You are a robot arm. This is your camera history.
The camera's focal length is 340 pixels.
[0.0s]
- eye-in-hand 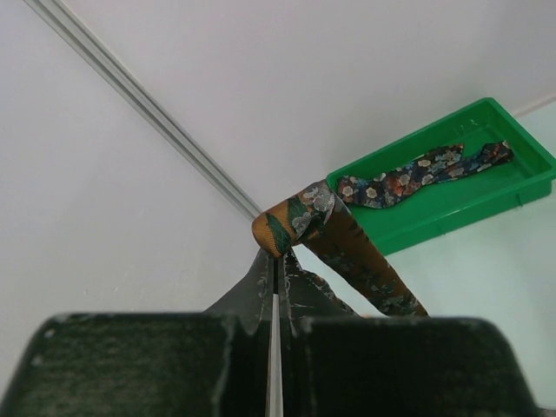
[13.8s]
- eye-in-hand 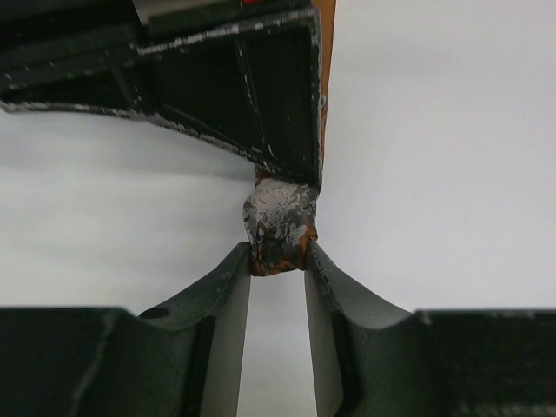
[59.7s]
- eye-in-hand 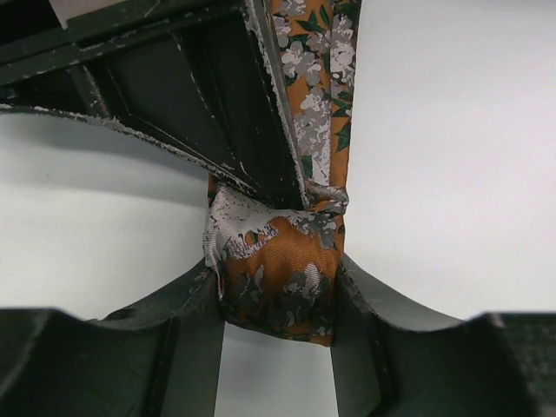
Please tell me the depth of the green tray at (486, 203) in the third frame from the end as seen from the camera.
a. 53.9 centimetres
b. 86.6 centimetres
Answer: a.
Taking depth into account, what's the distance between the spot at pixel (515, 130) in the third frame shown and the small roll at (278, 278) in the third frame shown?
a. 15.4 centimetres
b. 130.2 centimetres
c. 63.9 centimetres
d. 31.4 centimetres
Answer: a.
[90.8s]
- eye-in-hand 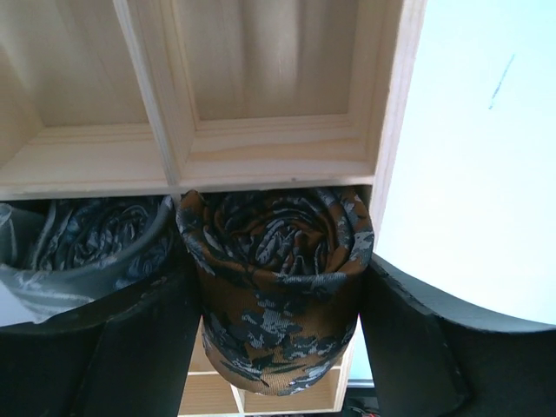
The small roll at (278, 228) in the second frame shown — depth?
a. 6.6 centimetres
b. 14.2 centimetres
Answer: b.
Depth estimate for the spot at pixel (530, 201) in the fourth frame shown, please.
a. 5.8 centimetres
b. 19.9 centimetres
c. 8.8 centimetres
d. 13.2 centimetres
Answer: b.
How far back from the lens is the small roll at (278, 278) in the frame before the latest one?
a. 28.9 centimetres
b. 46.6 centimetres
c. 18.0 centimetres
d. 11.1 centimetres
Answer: d.
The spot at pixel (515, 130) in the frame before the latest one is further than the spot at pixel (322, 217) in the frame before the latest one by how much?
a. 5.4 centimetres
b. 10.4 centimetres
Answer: a.
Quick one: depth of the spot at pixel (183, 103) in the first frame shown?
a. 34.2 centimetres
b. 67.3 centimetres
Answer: b.
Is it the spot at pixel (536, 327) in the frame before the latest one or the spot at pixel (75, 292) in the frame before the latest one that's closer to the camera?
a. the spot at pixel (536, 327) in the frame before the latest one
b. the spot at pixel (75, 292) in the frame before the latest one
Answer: a.
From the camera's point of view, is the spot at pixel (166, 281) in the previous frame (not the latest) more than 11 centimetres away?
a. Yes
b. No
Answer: a.
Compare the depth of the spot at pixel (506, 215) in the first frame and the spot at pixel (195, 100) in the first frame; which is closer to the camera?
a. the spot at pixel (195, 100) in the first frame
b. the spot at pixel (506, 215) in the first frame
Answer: b.
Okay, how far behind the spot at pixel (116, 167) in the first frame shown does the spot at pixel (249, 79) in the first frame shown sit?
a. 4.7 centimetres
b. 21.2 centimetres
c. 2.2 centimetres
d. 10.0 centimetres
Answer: d.
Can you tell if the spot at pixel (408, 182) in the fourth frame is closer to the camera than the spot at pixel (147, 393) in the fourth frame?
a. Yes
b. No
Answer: b.
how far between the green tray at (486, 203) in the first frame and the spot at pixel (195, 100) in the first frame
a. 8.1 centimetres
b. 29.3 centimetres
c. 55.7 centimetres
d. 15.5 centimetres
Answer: c.
